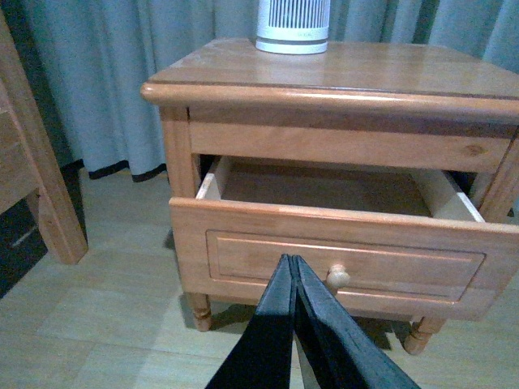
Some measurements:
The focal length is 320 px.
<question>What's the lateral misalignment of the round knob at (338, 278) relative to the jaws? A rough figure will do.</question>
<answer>3 inches to the right</answer>
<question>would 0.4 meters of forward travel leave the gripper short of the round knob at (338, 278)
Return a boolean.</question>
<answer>false</answer>
